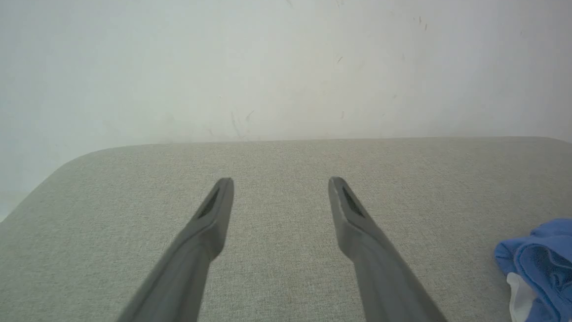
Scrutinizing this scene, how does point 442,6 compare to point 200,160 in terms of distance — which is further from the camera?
point 442,6

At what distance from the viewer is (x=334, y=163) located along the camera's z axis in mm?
380

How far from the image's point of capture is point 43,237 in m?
0.267

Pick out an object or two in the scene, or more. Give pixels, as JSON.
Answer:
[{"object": "garment", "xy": [563, 259]}]

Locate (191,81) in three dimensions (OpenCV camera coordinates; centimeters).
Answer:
(-20.6, -17.4, 52.6)

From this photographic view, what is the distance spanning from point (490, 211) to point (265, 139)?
0.468 meters

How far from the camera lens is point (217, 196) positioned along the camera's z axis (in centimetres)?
9.3

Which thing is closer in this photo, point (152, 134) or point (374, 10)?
point (374, 10)

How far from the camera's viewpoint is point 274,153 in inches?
16.22

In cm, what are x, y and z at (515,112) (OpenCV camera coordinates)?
(65.1, -13.7, 65.5)

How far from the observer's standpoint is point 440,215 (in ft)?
0.931

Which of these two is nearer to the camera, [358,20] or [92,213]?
[92,213]

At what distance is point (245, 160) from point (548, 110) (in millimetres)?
888

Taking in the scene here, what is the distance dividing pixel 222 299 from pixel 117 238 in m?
0.140

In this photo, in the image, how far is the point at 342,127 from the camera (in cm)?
63.2

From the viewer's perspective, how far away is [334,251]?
0.243 metres

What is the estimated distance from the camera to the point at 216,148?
42.9cm

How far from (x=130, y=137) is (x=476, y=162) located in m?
0.725
